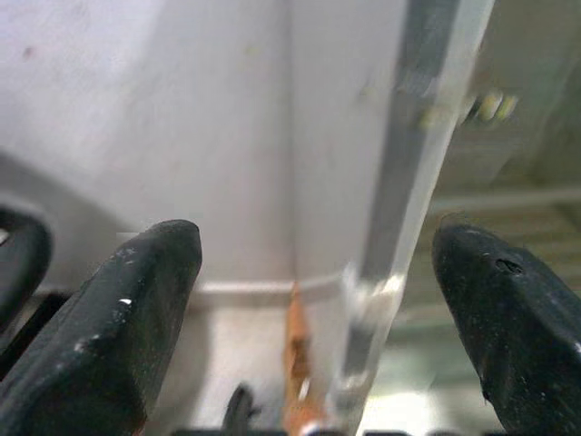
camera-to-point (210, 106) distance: 58.3 cm.
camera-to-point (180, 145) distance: 62.8 cm.
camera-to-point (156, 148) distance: 63.0 cm.
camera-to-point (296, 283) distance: 85.1 cm.
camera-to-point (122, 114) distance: 58.7 cm.
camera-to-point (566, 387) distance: 5.6 cm.
